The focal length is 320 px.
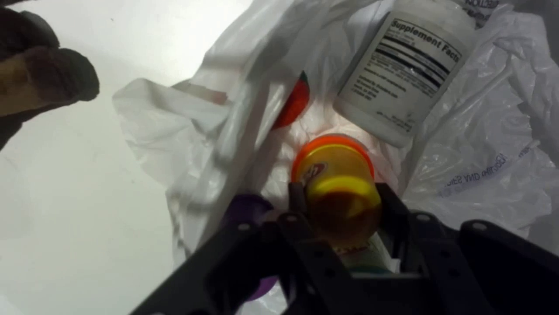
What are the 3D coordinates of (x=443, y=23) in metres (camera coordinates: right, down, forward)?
(0.073, -0.061, 0.144)

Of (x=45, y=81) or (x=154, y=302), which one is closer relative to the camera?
(x=154, y=302)

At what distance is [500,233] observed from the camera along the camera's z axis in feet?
0.375

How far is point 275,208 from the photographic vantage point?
0.217 m

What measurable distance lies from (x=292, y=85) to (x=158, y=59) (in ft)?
0.334

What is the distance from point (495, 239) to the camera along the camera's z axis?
0.361ft

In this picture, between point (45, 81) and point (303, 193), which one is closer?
point (303, 193)

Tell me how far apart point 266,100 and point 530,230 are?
201 millimetres

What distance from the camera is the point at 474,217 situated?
21.4 centimetres

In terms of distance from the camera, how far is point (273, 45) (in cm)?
12.3

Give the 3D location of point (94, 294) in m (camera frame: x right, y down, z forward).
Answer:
(-0.150, 0.108, 0.257)

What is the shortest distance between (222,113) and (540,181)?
20.5cm

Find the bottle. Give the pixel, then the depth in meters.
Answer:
[406, 71], 0.149 meters

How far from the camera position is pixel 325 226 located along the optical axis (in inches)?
6.19

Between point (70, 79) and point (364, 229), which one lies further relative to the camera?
point (70, 79)

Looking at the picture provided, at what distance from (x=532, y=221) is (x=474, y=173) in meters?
0.054

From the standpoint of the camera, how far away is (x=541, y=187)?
20.5 centimetres

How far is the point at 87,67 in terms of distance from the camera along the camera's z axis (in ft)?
0.652
